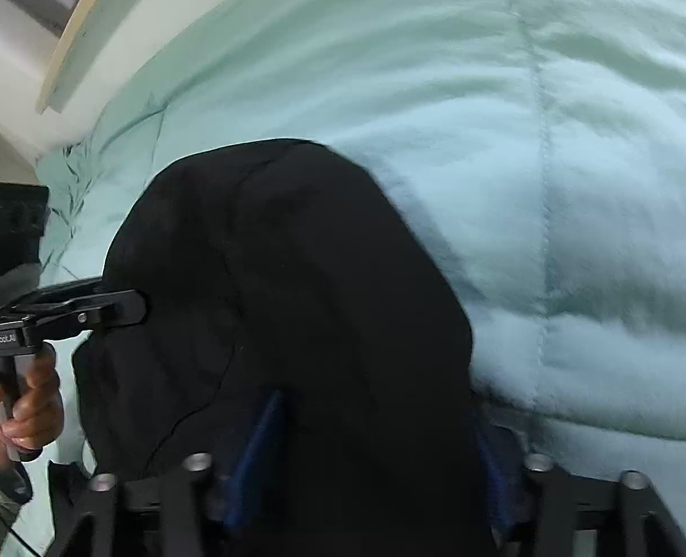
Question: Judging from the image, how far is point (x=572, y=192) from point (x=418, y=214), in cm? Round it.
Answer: About 7 centimetres, straight-line.

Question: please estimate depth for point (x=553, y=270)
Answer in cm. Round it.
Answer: Point (x=553, y=270) sits about 12 centimetres away.

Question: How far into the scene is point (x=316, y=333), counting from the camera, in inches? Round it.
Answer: Approximately 5 inches.

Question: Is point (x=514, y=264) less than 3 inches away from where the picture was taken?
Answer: nope

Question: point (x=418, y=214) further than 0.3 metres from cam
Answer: nope

